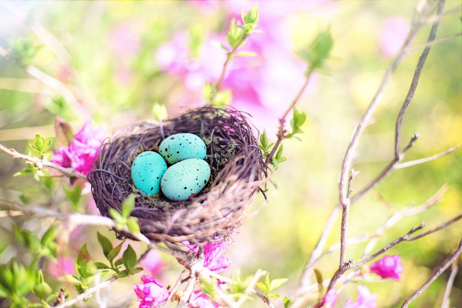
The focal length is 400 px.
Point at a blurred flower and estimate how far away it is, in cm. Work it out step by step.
Position in the image: (81, 149)
Edges: (62, 166), (104, 126)
Span in the image = sqrt((104 - 62)^2 + (166 - 126)^2) = 58 px
Actual span ≈ 2.9 cm
Depth = focal length * actual span / span in the image = 400 * 2.9 / 58 = 20.0 cm
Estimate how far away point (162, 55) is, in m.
0.295
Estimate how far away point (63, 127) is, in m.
0.208
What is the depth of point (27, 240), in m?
0.172
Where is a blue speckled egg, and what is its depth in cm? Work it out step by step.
Position in the image: (185, 178)
Edges: (162, 192), (208, 165)
Span in the image = sqrt((208 - 162)^2 + (192 - 165)^2) = 53 px
Actual span ≈ 3.1 cm
Depth = focal length * actual span / span in the image = 400 * 3.1 / 53 = 23.4 cm
